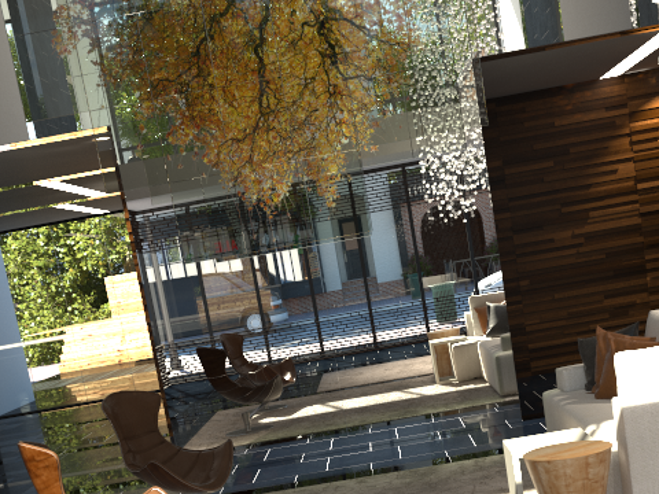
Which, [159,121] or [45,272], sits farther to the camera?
[45,272]

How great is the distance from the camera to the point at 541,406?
1009 centimetres

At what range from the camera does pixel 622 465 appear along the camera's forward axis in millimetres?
5276

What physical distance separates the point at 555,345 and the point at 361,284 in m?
3.62

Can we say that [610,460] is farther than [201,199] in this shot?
No

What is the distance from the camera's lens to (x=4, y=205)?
14487mm

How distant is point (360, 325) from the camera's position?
9.52 meters

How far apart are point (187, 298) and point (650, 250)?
17.1 feet

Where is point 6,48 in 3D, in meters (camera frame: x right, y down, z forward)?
(-2.46, -1.46, 9.61)

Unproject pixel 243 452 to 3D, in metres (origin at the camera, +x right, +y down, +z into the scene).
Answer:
(-0.70, 1.65, 9.54)

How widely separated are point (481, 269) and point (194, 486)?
3422 millimetres

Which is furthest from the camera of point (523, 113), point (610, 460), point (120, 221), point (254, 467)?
point (120, 221)

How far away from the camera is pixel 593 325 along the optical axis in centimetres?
1235

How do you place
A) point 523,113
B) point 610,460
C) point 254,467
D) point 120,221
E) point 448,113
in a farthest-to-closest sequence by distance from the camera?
1. point 120,221
2. point 523,113
3. point 254,467
4. point 448,113
5. point 610,460

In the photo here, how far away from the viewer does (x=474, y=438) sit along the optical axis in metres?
9.04

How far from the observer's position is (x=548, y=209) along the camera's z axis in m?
12.4

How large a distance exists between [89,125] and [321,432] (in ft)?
9.77

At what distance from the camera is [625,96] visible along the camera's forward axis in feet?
40.6

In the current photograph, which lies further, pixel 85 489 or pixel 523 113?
pixel 523 113

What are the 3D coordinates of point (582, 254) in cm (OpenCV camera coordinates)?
(259, 9, 1238)

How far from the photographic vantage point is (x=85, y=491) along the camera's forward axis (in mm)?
9666

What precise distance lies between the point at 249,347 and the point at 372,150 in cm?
180

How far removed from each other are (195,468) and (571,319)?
599cm
